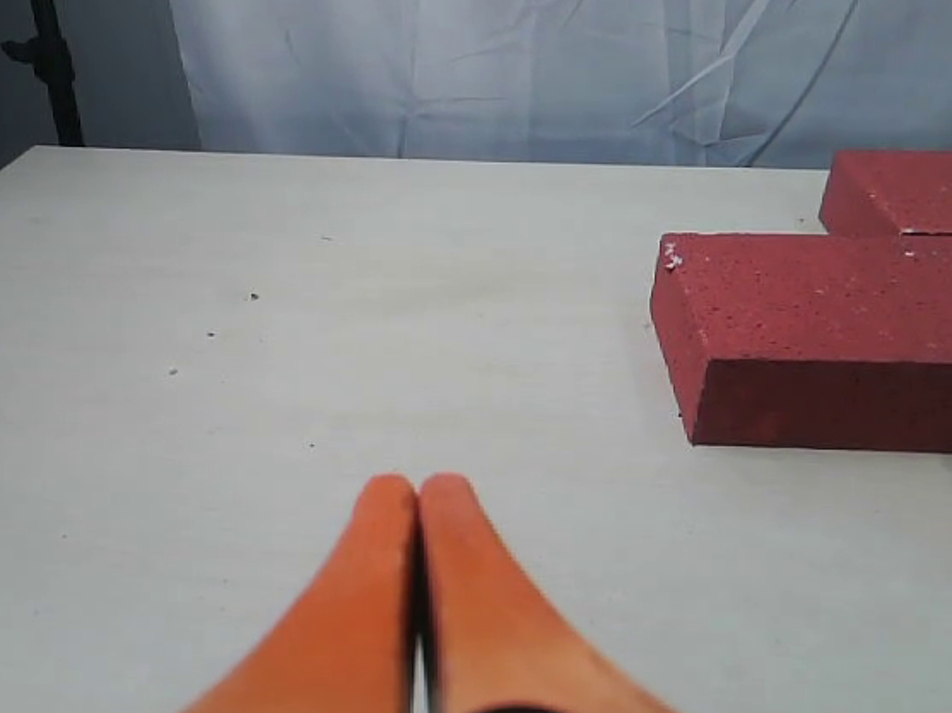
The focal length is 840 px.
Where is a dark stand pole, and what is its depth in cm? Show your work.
Location: (43, 52)
Endpoints: (10, 56), (64, 42)
Apparent size = √((64 − 10)² + (56 − 42)²) = 56 px
Real size ≈ 4.7 cm
Depth = focal length × real size / apparent size = 840 × 4.7 / 56 = 70.5 cm
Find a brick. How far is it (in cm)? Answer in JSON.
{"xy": [804, 339], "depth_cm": 37.1}
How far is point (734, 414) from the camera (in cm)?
37.8
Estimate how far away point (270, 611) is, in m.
0.317
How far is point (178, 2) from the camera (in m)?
0.700
